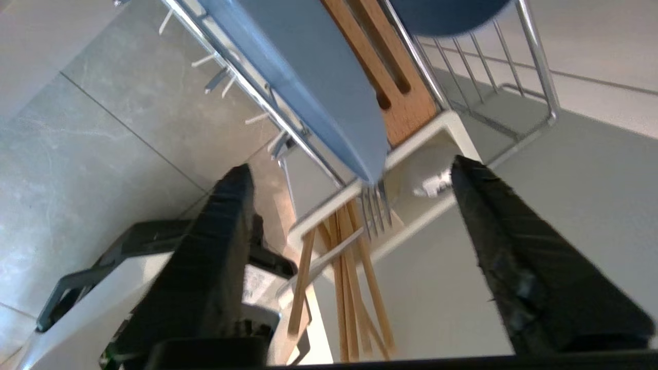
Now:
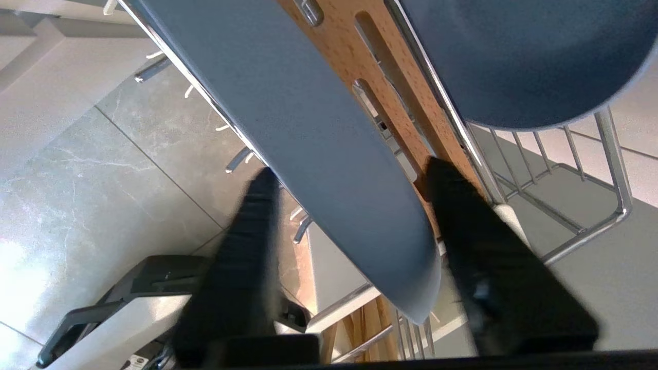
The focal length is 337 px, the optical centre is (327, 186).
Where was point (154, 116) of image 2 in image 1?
[125, 81]
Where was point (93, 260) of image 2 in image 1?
[78, 232]
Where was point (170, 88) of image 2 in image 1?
[138, 51]
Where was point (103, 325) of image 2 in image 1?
[98, 286]
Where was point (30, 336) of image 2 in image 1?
[22, 311]
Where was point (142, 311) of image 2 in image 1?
[134, 270]
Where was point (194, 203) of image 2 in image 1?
[175, 169]
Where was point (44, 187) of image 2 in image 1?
[18, 161]
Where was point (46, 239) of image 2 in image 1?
[27, 214]
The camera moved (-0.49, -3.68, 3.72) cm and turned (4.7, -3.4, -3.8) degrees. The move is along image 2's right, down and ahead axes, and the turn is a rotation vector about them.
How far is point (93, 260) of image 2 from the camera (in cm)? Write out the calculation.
Same point in image 1: (78, 232)
Lens distortion: small
Corrected for the turn = (78, 232) rotated by (-4.7, 3.4, 3.8) degrees = (102, 242)
Parallax in y = 242 - 260 = -18 px
Pixels from centre = 242 - 186 = 56 px
Depth = (focal length * move down - pixels from centre * move ahead) / parallax = (337 * (-3.68) - 56 * 3.72) / (-18) = (-1240.16 - 208.32) / (-18) = -1448.48 / (-18) = 80.5 cm
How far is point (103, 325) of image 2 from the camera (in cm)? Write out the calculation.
Same point in image 1: (98, 286)
Lens distortion: small
Corrected for the turn = (98, 286) rotated by (-4.7, 3.4, 3.8) degrees = (114, 298)
Parallax in y = 298 - 325 = -27 px
Pixels from centre = 298 - 186 = 112 px
Depth = (focal length * move down - pixels from centre * move ahead) / parallax = (337 * (-3.68) - 112 * 3.72) / (-27) = (-1240.16 - 416.64) / (-27) = -1656.8 / (-27) = 61.4 cm
